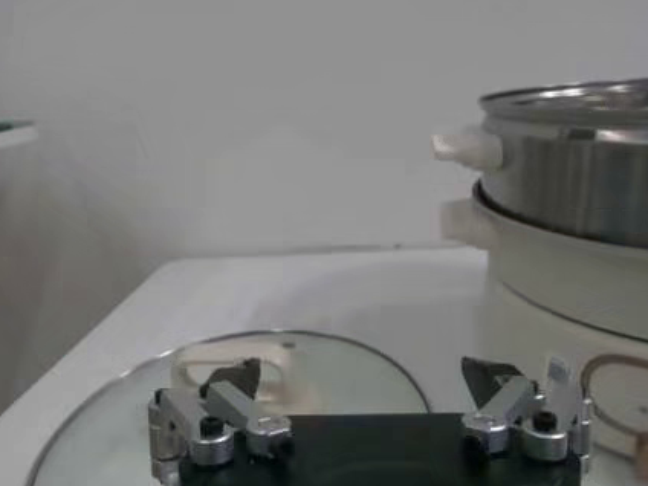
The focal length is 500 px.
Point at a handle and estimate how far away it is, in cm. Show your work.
Pixel: (469, 145)
Edge pixels: (434, 135), (503, 154)
Apparent size = √((503 − 434)² + (154 − 135)²) = 72 px
Real size ≈ 5.2 cm
Depth = focal length × real size ÷ apparent size = 500 × 5.2 ÷ 72 = 36.1 cm
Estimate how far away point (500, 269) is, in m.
0.37
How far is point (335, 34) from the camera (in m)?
0.63
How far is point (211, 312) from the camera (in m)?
0.57
